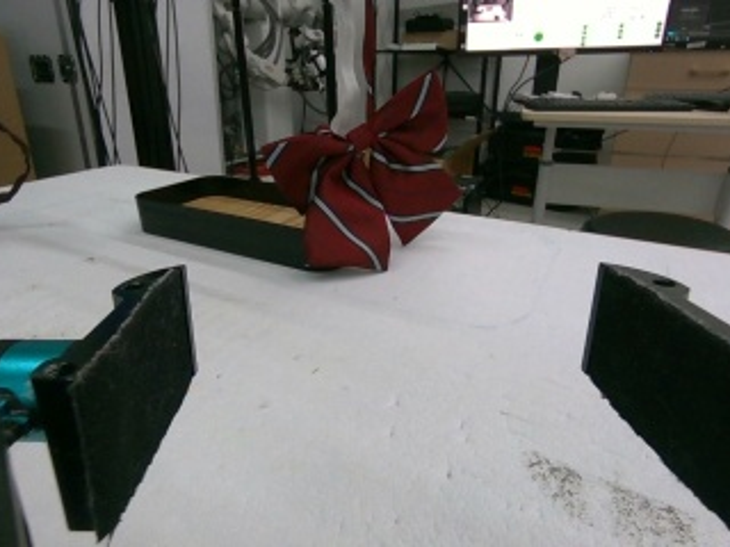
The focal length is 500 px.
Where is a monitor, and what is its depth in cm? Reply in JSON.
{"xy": [514, 26], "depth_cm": 154.2}
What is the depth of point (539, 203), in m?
1.78
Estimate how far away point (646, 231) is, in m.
1.09
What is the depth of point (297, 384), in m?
0.22
